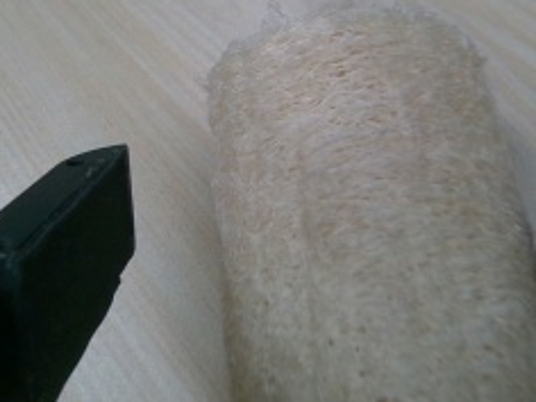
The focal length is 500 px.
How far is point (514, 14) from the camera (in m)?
0.167
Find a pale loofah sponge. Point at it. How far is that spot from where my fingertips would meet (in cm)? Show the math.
Where the fingertips would meet: at (329, 162), depth ~ 11.2 cm
Pale loofah sponge: at (389, 314), depth ~ 7.3 cm
Forward = object depth - fingertip depth = 7.3 - 11.2 = -3.9 cm
Right of the fingertips ~ 0.6 cm
Down from the fingertips ~ 2.0 cm
Distance = sqrt(forward**2 + right**2 + down**2) = sqrt((-3.9)**2 + 0.6**2 + 2.0**2) = 4.4 cm
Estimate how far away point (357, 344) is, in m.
0.073
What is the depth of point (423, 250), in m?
0.077
